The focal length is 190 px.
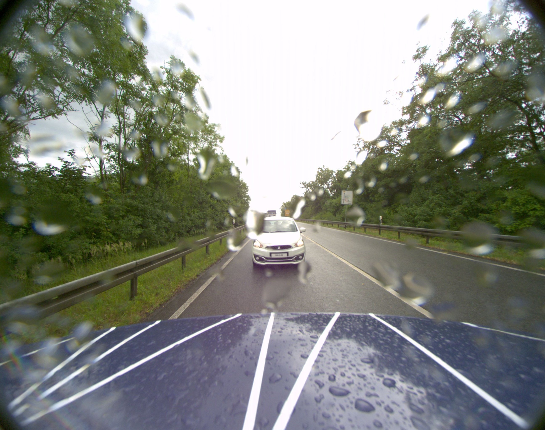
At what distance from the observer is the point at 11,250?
4118 millimetres

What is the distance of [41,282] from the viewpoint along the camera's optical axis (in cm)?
484

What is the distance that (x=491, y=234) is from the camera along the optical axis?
8.21 metres

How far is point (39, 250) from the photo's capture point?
5.07m

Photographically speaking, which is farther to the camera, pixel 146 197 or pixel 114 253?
pixel 146 197

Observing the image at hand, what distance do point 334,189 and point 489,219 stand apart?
38898mm

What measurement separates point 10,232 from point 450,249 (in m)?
14.3

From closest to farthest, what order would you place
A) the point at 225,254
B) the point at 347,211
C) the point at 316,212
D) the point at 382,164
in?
the point at 225,254, the point at 382,164, the point at 347,211, the point at 316,212

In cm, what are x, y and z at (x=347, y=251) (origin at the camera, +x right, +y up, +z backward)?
(322, -150, -837)

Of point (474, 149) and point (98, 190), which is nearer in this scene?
point (98, 190)

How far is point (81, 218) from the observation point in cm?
627

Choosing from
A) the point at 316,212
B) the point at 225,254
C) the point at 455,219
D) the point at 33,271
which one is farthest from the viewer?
the point at 316,212

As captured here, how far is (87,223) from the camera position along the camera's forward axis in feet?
20.4

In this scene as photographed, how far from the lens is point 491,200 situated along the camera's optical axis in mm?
9435

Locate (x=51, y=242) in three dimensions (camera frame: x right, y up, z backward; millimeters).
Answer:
(-6098, -701, -5260)

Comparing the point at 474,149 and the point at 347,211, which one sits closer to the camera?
the point at 474,149

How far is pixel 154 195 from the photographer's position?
11.0m

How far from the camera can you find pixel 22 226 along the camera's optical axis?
4546mm

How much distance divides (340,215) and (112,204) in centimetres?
2921

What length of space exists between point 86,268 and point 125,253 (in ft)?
4.05

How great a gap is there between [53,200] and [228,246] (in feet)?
21.0

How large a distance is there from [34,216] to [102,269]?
7.64 feet

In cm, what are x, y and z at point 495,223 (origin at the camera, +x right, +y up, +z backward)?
(903, -25, -779)
